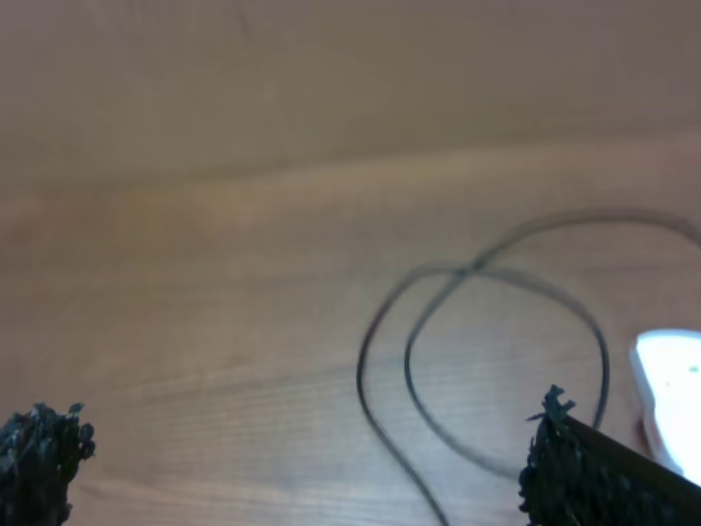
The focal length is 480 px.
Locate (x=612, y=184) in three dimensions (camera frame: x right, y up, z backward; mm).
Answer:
(275, 83, -524)

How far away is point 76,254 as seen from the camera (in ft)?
1.915

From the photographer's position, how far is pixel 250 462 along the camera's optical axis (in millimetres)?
430

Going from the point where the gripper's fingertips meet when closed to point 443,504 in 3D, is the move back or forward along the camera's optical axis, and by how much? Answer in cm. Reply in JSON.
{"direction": "forward", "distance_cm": 30.1}

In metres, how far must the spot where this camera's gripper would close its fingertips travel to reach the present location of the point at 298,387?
0.378

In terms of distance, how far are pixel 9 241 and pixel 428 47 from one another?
59.5cm

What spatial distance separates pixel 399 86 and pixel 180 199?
0.309 metres

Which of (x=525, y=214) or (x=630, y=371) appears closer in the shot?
(x=630, y=371)

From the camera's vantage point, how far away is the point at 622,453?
7.7 centimetres

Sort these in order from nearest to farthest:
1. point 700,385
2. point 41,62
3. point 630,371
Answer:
point 700,385 < point 630,371 < point 41,62

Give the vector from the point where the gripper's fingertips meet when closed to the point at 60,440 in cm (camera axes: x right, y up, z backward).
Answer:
(-4.6, 0.1, 1.0)

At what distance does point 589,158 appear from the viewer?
1.787ft

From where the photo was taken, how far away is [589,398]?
42.2cm

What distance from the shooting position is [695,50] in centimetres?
47.8

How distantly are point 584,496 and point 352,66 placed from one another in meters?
0.470

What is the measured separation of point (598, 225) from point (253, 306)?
1.199ft

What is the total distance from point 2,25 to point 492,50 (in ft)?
1.589

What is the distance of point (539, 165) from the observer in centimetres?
55.0

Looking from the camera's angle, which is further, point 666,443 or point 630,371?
point 630,371

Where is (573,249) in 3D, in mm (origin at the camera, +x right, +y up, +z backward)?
(221, 14, -494)

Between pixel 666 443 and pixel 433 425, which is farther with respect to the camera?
pixel 433 425

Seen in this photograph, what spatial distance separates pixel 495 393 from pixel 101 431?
15.25 inches

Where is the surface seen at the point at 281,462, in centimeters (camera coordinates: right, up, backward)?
(-6.3, -18.1, -42.6)

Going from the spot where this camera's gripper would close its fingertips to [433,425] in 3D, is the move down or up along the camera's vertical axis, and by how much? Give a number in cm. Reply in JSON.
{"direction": "down", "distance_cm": 10.9}

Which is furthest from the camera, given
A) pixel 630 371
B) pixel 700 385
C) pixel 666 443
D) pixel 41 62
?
pixel 41 62

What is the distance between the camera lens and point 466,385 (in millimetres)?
440

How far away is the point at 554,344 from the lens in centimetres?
44.8
